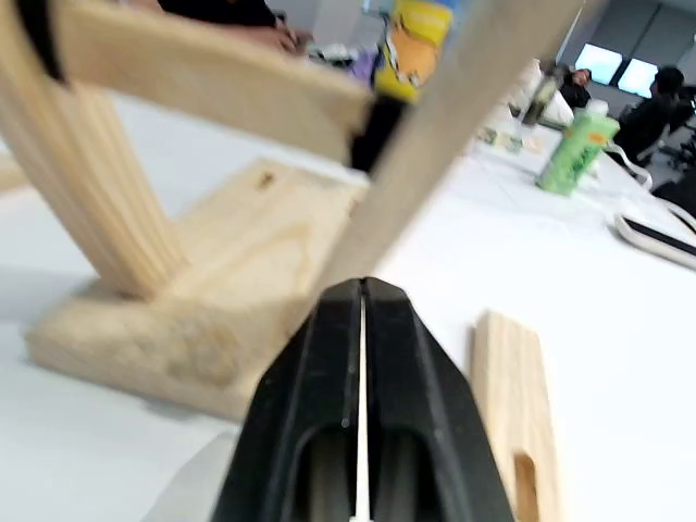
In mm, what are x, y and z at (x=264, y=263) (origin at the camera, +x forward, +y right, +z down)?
(201, -53, -9)

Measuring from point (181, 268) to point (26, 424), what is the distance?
0.088 m

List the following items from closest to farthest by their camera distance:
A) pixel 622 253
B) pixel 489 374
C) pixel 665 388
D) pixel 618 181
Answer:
pixel 489 374
pixel 665 388
pixel 622 253
pixel 618 181

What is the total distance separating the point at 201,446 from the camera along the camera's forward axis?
0.437 feet

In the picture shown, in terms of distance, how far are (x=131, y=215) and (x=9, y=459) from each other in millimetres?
99

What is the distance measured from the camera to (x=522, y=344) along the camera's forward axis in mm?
200

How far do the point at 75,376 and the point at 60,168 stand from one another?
0.091 meters

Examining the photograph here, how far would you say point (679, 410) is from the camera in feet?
0.703

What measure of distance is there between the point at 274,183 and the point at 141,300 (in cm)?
15.9

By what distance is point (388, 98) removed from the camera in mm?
89

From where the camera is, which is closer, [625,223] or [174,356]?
[174,356]

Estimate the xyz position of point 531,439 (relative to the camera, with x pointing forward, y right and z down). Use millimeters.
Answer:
(150, 82, 73)

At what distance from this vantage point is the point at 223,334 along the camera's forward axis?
15.6 cm

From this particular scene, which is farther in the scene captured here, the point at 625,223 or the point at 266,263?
the point at 625,223

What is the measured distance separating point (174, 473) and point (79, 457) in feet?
0.116

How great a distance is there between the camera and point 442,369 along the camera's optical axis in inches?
2.52

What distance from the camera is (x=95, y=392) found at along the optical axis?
0.460 ft

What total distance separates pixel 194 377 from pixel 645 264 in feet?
1.616

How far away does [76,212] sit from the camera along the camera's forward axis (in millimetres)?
123

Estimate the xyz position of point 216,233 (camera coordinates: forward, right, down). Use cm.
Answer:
(21.2, -8.6, -2.9)

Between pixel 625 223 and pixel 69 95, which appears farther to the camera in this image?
pixel 625 223

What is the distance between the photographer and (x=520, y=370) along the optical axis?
0.184 metres

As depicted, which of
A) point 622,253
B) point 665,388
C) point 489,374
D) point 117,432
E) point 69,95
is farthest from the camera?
point 622,253
